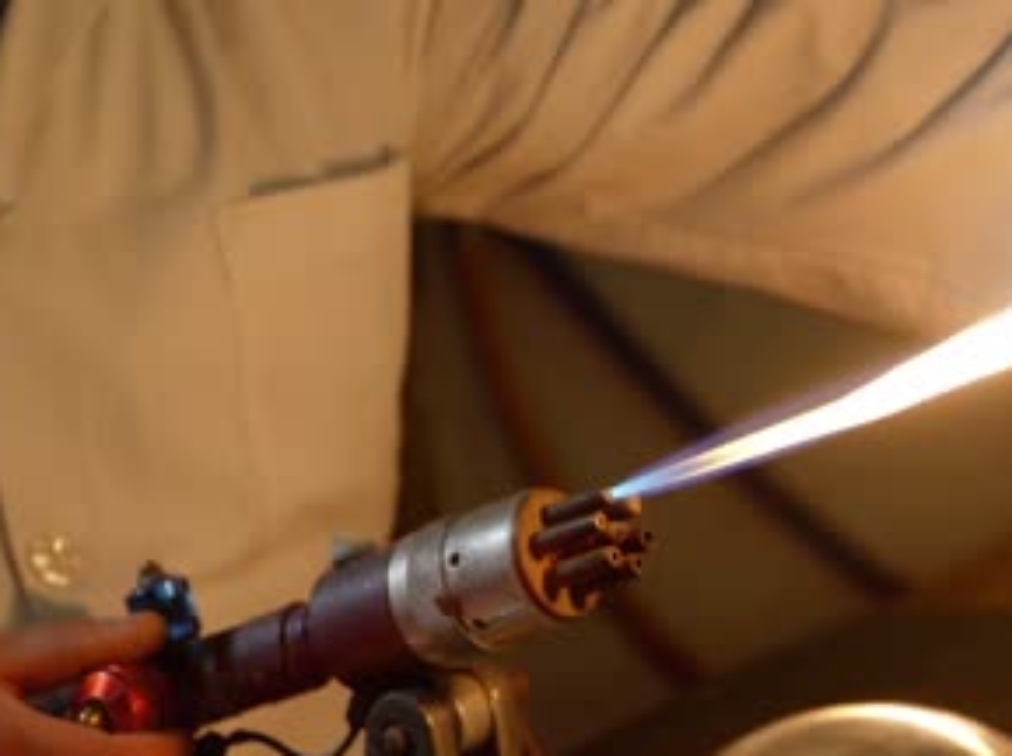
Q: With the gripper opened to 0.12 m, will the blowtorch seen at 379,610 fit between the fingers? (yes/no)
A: yes
